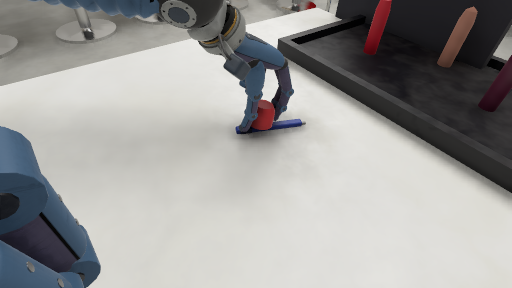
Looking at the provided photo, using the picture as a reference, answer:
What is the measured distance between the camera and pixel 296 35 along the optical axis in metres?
0.742

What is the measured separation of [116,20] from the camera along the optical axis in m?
2.812

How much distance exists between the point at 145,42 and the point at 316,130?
237.6 cm

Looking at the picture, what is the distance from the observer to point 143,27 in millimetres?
2720

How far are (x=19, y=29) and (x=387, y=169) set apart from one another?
128.50 inches

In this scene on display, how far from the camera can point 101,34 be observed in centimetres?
250.5

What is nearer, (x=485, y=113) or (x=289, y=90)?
(x=289, y=90)

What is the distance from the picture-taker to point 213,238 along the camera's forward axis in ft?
1.207

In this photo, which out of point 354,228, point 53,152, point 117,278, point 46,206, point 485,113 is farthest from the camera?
point 485,113

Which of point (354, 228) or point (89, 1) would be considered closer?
point (89, 1)

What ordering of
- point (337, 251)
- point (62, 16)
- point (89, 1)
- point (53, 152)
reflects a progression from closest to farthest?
point (89, 1) < point (337, 251) < point (53, 152) < point (62, 16)

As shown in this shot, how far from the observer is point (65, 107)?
1.794ft

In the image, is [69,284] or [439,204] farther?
[439,204]

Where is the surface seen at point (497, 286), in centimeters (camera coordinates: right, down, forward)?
(27.6, 16.3, 33.9)

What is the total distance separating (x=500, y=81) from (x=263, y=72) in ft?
1.439

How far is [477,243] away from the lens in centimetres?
37.8

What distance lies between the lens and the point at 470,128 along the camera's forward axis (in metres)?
0.523

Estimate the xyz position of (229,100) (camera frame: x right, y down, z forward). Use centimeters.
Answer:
(-5.2, -8.6, 58.5)

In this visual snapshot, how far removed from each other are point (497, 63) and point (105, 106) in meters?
0.861

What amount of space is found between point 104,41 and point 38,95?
7.294 feet

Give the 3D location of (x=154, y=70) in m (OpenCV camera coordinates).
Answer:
(-0.225, -0.163, 0.657)

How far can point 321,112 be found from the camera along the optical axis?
0.569 meters

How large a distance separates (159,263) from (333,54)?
23.26 inches
